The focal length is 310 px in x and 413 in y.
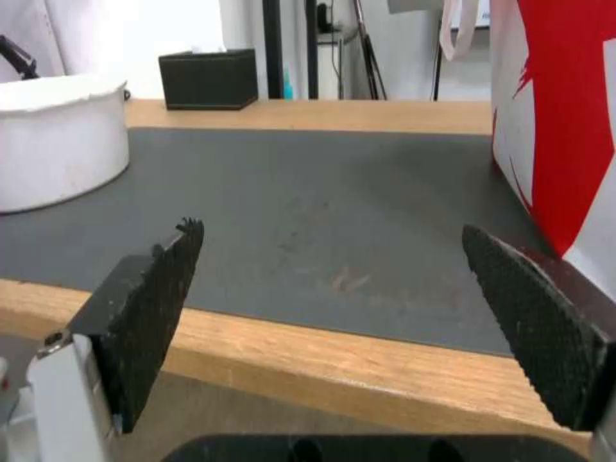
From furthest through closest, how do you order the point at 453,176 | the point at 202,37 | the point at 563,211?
the point at 202,37, the point at 453,176, the point at 563,211

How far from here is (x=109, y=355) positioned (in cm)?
6.9

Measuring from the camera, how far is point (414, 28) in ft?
8.600

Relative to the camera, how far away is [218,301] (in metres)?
0.247

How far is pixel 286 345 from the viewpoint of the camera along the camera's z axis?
0.704 ft

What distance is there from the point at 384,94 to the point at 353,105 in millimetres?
2251

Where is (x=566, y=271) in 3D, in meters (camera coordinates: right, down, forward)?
(0.075, 0.009, 0.089)

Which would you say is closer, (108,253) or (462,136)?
(108,253)

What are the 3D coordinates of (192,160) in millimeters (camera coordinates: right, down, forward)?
(-183, -79, 487)

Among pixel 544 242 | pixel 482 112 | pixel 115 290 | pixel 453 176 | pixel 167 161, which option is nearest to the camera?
pixel 115 290

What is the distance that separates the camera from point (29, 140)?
13.29 inches

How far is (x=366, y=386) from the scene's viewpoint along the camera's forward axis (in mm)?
192

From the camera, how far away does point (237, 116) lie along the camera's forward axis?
699mm

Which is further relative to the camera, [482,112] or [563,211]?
[482,112]

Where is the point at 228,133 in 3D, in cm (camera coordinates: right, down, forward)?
(-15.2, -13.4, 58.9)

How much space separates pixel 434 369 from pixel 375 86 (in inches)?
107.30

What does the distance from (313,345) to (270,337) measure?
31mm

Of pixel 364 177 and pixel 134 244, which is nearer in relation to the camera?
pixel 134 244

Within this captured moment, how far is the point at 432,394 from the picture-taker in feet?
0.607

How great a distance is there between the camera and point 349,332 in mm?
219

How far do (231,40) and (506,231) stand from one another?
2.613 ft

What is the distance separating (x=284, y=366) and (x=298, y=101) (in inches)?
26.20

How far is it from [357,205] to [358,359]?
0.172m
